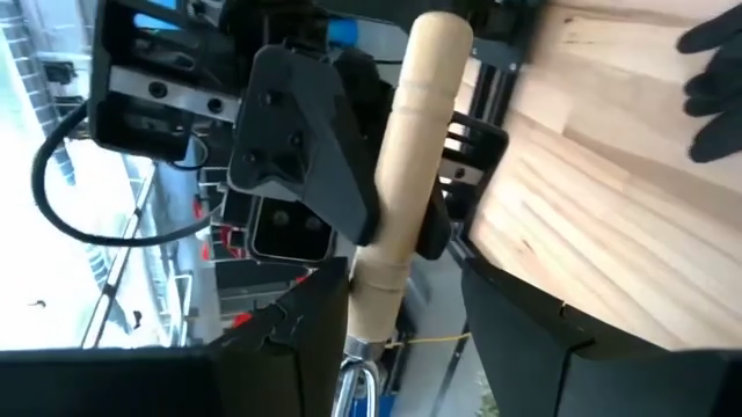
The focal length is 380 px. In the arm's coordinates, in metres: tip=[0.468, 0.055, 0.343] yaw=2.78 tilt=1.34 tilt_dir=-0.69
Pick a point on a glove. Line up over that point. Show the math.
Glove: at (714, 86)
Going straight down, the gripper lands at: (408, 277)
Offset right in the picture ~ -0.122 m (measured in the arm's xy plane; from this camera angle, the point appears right of the landing spot)
Offset up in the picture ~ 0.112 m
Picture right, in the arm's axes = (cos(yaw), sin(yaw)) = (cos(2.78), sin(2.78)) = (-0.935, 0.354)
Picture up, in the arm's axes = (-sin(yaw), cos(yaw)) = (-0.354, -0.935)
Move = offset right * picture right + offset up * picture up = -0.122 * (-0.935, 0.354) + 0.112 * (-0.354, -0.935) = (0.074, -0.148) m
New position = tip + move = (0.468, 0.055) + (0.074, -0.148) = (0.542, -0.093) m
Length of the move = sqrt(0.074**2 + (-0.148)**2) = 0.165 m
Lined up already (within 0.02 m)? 0.165 >= 0.02, so no
